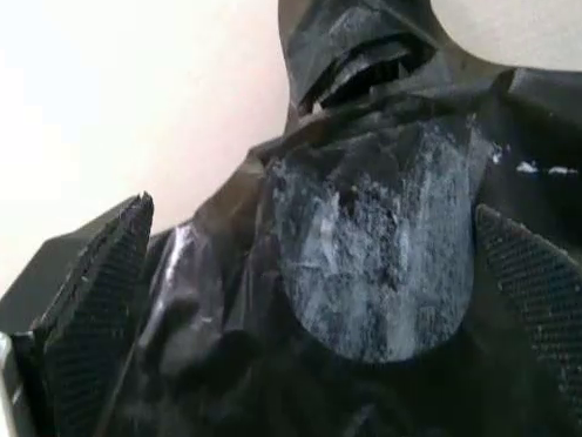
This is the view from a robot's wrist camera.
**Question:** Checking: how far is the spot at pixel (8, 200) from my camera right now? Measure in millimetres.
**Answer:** 295 millimetres

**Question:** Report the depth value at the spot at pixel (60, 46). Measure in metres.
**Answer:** 0.26 metres

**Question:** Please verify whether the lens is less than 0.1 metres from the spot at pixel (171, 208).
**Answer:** no

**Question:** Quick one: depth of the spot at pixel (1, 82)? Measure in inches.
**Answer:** 12 inches

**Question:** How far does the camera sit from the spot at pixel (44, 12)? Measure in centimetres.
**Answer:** 27 centimetres

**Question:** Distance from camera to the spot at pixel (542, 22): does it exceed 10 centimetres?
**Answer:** yes

